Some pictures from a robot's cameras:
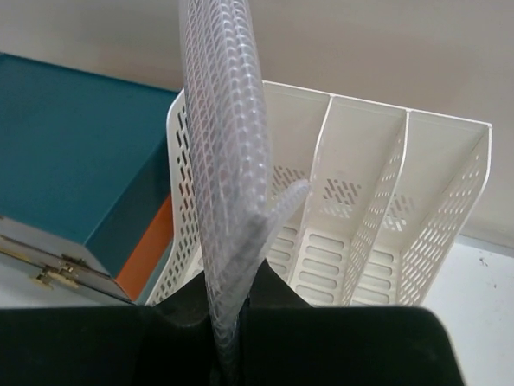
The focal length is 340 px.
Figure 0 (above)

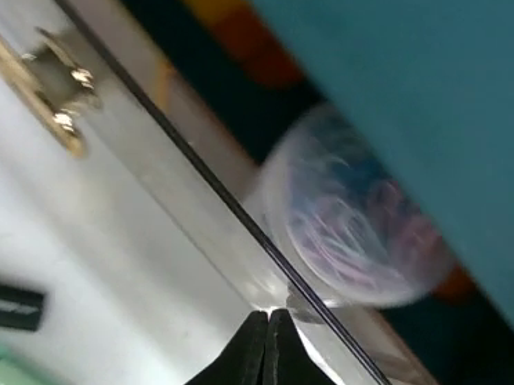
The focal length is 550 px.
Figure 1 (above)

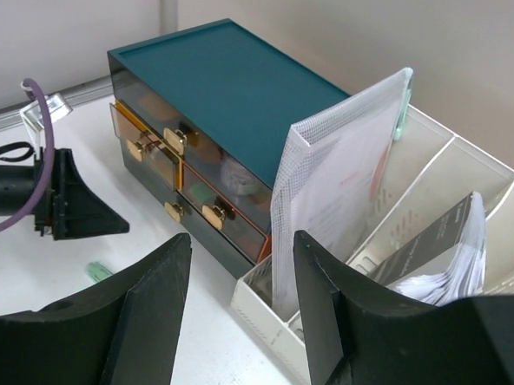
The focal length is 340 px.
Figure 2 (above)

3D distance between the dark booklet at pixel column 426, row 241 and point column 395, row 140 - 14.1 cm
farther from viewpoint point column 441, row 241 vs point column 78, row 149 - point column 78, row 149
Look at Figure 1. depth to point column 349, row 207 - 16.2 cm
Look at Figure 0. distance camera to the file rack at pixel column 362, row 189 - 46.5 cm
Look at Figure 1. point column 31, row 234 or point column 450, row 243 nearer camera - point column 450, row 243
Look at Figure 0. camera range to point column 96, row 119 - 41.1 cm
